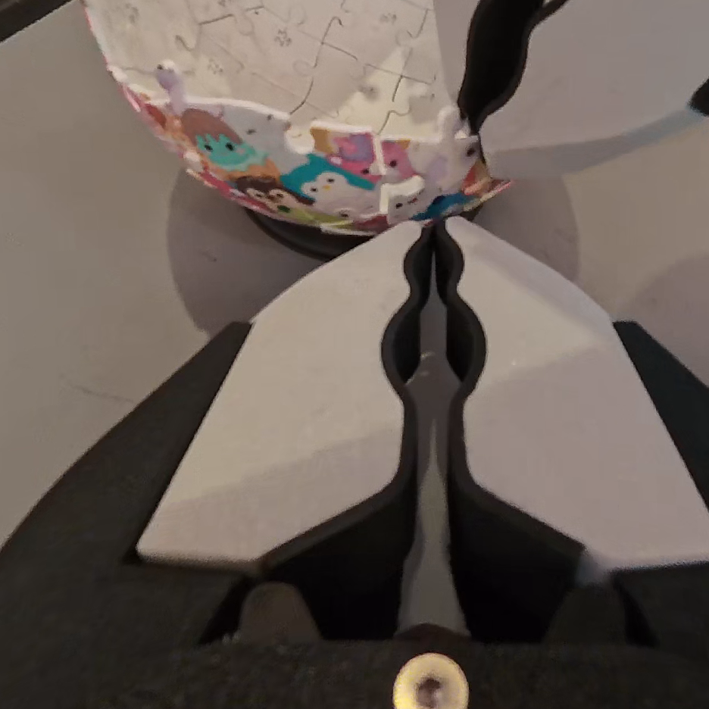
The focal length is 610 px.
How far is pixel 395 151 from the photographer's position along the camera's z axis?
111mm

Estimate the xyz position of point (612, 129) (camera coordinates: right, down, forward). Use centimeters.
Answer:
(3.6, -3.2, 7.7)

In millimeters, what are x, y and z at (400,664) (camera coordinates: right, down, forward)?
(5, 25, 55)

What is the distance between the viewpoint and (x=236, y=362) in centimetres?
9.2

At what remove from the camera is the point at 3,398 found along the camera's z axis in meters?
0.182

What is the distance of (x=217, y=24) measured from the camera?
0.185 meters

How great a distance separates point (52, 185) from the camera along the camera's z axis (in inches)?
8.15

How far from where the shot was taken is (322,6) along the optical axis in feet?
0.642

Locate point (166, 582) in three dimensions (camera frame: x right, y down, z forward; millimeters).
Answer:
(-18, 21, 68)

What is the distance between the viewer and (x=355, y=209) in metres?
0.130

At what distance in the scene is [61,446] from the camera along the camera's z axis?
0.177m

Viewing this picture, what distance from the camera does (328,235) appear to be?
189 millimetres
